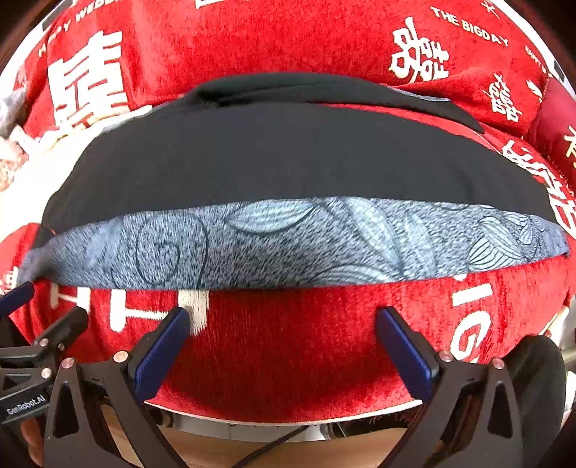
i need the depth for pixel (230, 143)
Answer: It's 16.0 centimetres away.
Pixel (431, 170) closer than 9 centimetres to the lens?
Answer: No.
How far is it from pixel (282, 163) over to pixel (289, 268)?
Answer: It's about 7.8 centimetres.
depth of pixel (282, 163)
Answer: It's 14.6 centimetres away.
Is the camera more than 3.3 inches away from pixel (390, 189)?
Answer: Yes.
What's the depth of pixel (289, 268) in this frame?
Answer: Pixel (289, 268) sits about 10.8 centimetres away.
